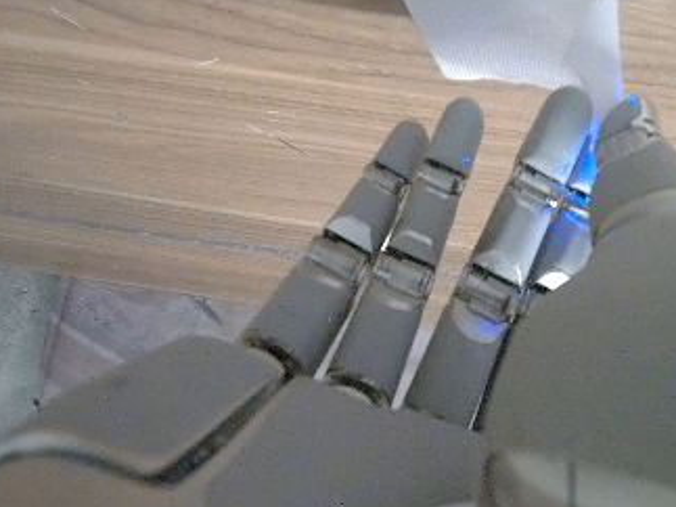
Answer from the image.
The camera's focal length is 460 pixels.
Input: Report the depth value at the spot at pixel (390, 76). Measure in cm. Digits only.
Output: 24.0
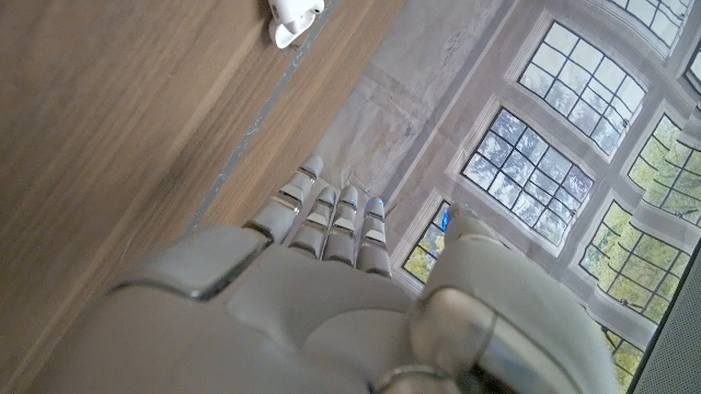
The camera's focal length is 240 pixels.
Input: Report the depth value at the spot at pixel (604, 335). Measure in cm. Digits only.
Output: 58.4
